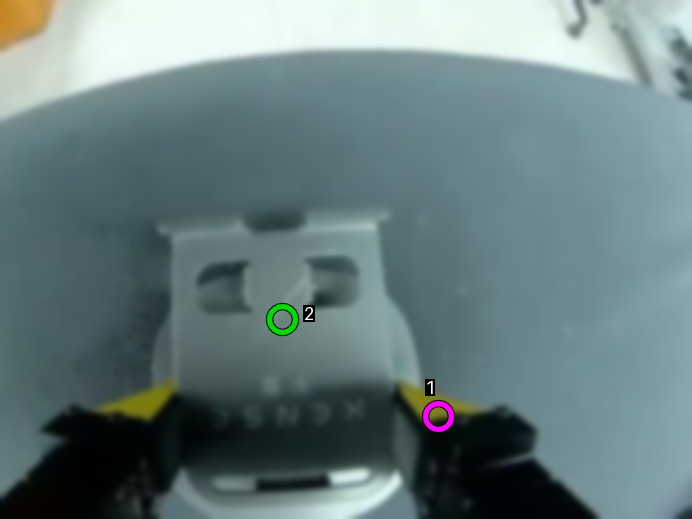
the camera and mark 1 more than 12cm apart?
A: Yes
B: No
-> B
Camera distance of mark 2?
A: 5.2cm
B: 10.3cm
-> B
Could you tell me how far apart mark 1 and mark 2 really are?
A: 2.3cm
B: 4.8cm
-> B
